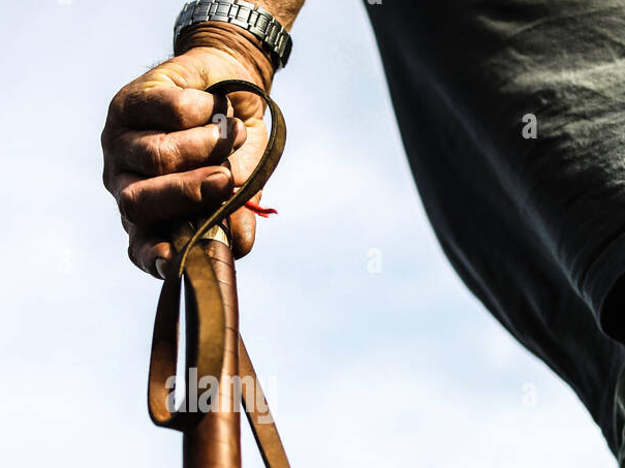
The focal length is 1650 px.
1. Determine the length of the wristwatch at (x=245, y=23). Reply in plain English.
I'd say 0.064 m.
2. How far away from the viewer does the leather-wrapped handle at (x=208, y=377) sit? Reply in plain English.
Somewhere near 0.774 m.
